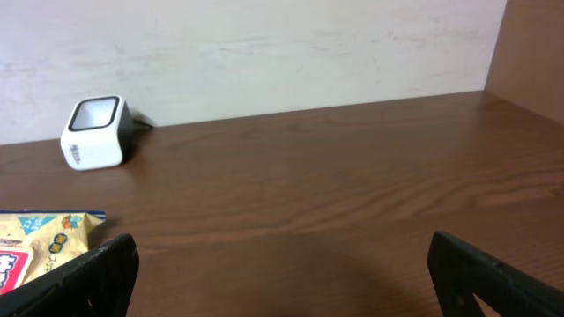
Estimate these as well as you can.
the snack packet depth along approach from the jaw tips: 150 mm.
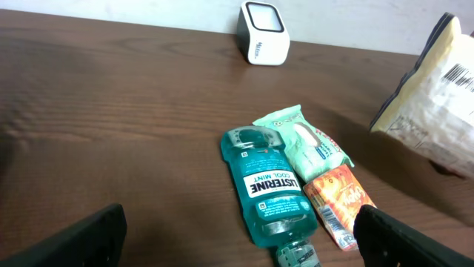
the blue mouthwash bottle depth along approach from the jaw tips: 91 mm.
